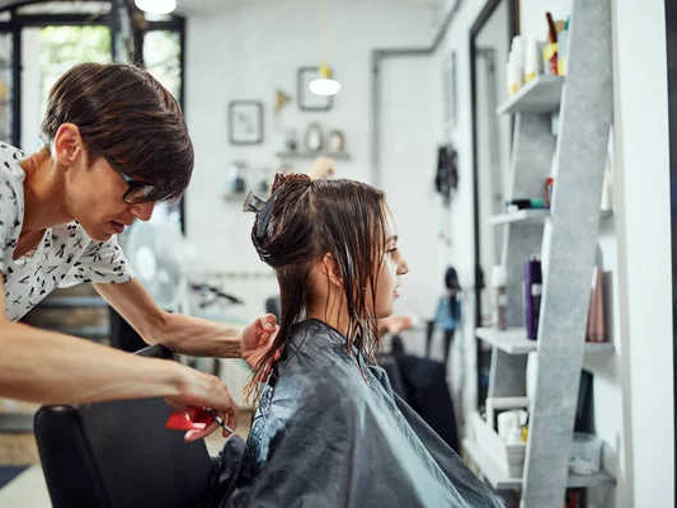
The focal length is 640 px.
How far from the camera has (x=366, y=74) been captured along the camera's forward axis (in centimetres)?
541

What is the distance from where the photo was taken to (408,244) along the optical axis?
533cm

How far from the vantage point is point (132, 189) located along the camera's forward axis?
114 centimetres

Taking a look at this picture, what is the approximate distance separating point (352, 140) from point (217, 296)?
67.3 inches

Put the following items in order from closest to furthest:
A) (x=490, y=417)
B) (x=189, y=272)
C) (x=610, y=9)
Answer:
1. (x=610, y=9)
2. (x=490, y=417)
3. (x=189, y=272)

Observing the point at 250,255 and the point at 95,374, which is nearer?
the point at 95,374

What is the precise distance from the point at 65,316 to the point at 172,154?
480 cm

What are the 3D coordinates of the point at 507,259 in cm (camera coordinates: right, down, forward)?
(65, 2, 246)

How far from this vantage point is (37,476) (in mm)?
3551

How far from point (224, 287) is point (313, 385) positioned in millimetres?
4273

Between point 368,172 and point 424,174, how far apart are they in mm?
466

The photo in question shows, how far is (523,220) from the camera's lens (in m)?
2.24

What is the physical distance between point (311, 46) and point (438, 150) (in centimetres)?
154

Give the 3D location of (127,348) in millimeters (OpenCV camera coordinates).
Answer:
(-1363, 612, 4171)

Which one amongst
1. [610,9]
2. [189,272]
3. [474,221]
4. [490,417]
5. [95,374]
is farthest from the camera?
[189,272]

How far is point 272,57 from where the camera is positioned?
5.45 m

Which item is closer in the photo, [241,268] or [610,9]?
[610,9]

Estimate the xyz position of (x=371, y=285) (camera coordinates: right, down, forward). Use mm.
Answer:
(69, 65, 1354)

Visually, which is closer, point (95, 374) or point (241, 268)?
point (95, 374)

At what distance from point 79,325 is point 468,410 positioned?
3.27 meters

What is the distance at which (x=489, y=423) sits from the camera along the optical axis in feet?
7.68

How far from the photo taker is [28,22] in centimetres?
571

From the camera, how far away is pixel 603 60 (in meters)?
1.93
